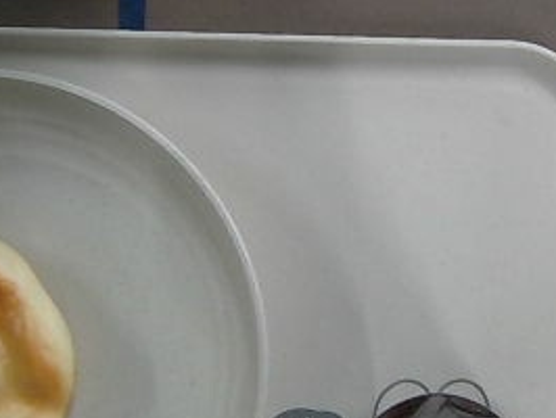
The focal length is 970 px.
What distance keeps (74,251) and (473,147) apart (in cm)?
14.8

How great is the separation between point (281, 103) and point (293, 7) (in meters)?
0.04

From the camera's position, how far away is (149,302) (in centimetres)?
35.1

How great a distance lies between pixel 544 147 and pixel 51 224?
0.590 feet

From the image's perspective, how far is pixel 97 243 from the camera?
354 millimetres

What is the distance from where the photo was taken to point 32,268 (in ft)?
1.17

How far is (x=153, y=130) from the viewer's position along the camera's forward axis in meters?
0.33

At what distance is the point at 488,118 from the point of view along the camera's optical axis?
349mm

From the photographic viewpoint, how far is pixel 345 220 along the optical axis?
1.154 ft

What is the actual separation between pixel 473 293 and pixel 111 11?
16.9 cm

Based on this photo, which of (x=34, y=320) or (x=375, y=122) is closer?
(x=34, y=320)

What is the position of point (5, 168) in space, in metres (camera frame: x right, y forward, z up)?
(-0.096, 0.357, 0.015)

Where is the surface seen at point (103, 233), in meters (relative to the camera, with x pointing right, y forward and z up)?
(-0.061, 0.354, -0.008)

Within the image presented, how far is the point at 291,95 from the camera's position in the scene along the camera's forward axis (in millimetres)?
355

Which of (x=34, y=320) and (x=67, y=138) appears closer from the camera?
(x=34, y=320)

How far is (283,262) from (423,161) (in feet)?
0.21

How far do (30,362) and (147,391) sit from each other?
0.04 meters

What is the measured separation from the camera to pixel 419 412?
32.5cm

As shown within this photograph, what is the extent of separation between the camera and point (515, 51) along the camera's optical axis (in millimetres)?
343

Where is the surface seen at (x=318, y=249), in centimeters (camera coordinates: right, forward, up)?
(1.5, 35.2, -1.5)
